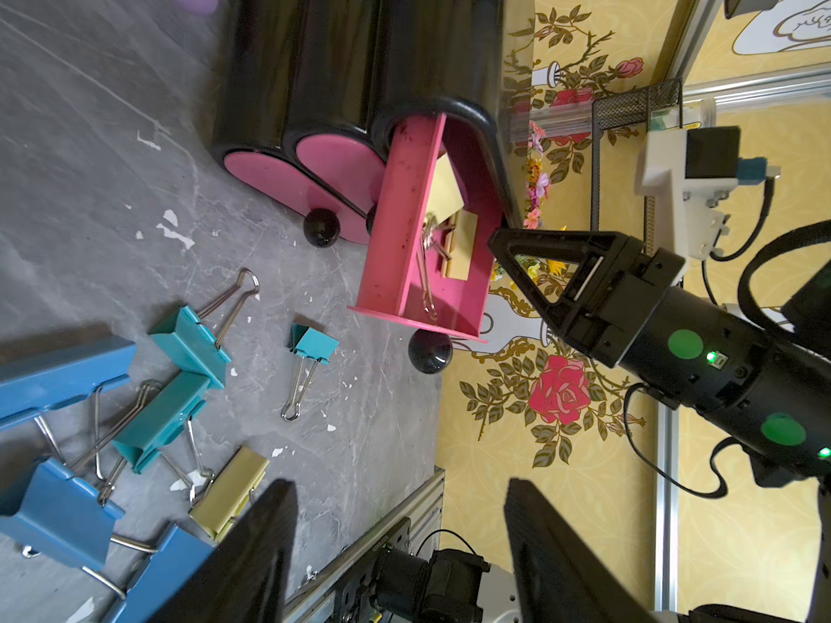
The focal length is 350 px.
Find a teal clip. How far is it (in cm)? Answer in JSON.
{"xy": [177, 405], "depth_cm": 19.8}
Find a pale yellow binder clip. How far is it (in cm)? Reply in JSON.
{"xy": [229, 494], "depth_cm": 23.9}
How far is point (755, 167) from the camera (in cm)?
19.9
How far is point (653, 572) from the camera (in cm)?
58.9
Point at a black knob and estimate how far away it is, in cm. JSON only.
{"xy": [430, 347], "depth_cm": 22.2}
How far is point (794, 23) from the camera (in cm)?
53.0
